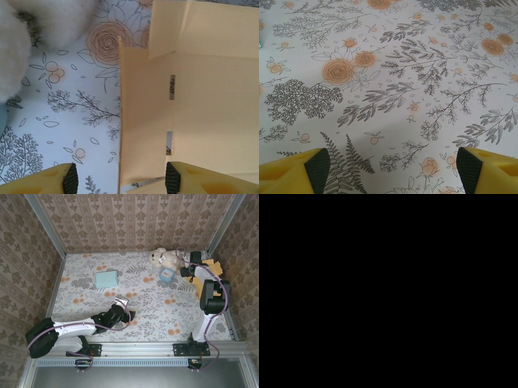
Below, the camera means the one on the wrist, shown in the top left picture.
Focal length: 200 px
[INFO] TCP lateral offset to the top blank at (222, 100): 8.9 cm to the right.
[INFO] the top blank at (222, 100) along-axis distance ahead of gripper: 8.7 cm.
